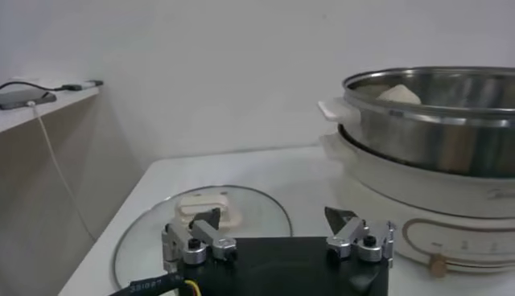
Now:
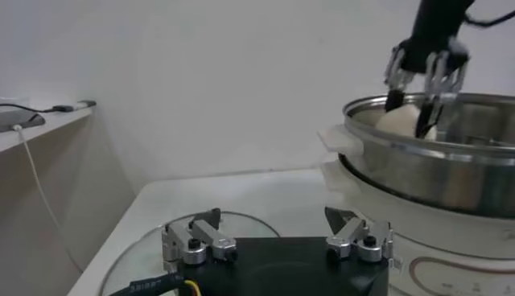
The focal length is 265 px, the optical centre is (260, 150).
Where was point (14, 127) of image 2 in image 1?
[28, 103]
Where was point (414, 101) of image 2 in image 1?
[413, 76]
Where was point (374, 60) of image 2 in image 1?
[377, 36]
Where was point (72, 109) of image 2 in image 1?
[81, 88]
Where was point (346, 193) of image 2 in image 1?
[345, 162]
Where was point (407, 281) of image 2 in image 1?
[400, 242]
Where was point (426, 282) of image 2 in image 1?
[419, 243]
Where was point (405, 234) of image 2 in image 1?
[401, 198]
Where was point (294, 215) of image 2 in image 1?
[297, 188]
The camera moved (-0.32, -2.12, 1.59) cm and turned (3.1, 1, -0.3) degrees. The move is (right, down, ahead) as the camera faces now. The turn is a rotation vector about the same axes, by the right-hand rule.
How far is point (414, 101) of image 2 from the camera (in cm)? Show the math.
Same point in image 1: (413, 76)
Lens distortion: small
With the camera's turn undone = (413, 76) rotated by (-3.1, -1, 0.3) degrees = (405, 93)
Disparity in x = 405 - 414 = -9 px, too small to triangulate
Estimated depth ~ 47.9 cm
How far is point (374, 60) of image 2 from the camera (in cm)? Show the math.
Same point in image 1: (377, 36)
Lens distortion: small
With the camera's turn undone = (377, 36) rotated by (-3.1, -1, 0.3) degrees = (370, 54)
Disparity in y = 54 - 60 = -6 px, too small to triangulate
Estimated depth ~ 62.6 cm
